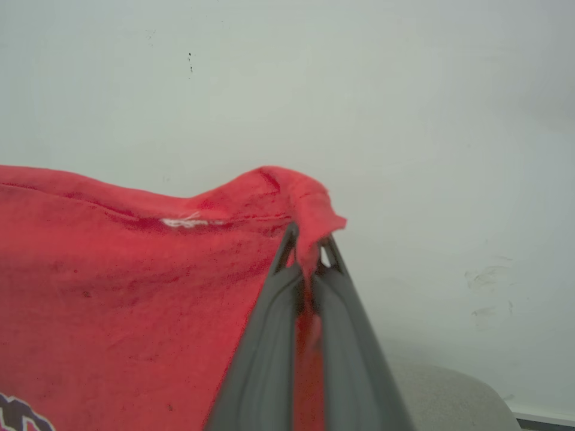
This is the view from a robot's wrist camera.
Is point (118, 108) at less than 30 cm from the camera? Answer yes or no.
no
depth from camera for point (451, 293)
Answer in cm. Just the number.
62.5
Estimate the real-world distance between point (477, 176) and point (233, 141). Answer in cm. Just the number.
48.6
